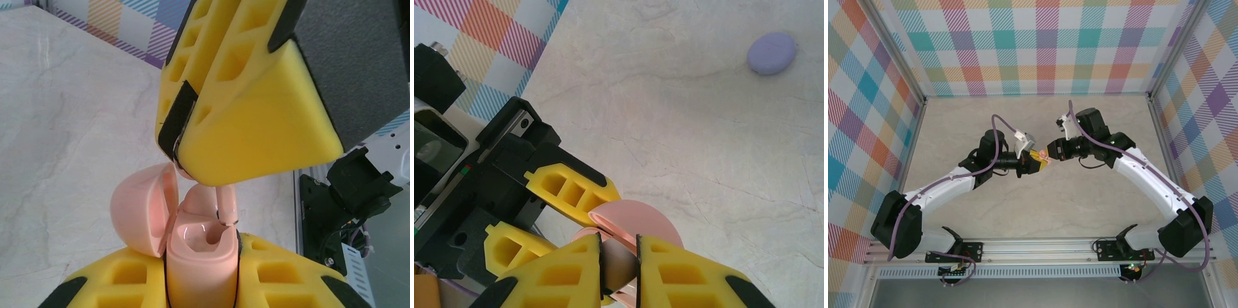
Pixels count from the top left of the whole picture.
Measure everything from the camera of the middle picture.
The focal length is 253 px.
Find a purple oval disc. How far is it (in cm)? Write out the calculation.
Location: (773, 53)
Endpoints: (757, 39), (786, 67)
Size in the image = √((786 - 757)² + (67 - 39)²) = 40 px
Real size ≈ 4.9 cm
Distance from the camera = focal length × real size / size in the image = 253 × 4.9 / 40 = 31.0 cm
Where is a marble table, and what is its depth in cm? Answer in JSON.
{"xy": [683, 115], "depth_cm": 36.2}
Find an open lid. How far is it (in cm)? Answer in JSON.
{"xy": [638, 219], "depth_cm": 10.4}
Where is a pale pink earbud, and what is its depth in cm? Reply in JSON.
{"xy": [620, 264], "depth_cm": 8.9}
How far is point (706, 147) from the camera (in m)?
0.332
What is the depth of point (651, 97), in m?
0.402
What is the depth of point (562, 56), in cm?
57.5
